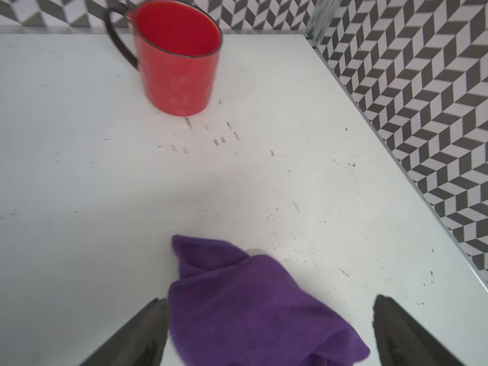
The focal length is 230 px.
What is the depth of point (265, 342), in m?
0.193
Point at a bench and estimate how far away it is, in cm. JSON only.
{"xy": [50, 187], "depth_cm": 21.5}
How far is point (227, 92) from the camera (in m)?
0.354
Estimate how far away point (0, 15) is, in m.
0.271
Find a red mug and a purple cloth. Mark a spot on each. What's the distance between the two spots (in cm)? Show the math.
Red mug: at (180, 60), depth ≈ 22.8 cm
Purple cloth: at (254, 305), depth ≈ 20.3 cm
Offset across the image ≈ 22.7 cm
Depth offset = 22.8 - 20.3 = 2.5 cm
Straight-line distance = sqrt(offset across the image^2 + depth offset^2) = sqrt(22.7^2 + 2.5^2) = 22.8 cm
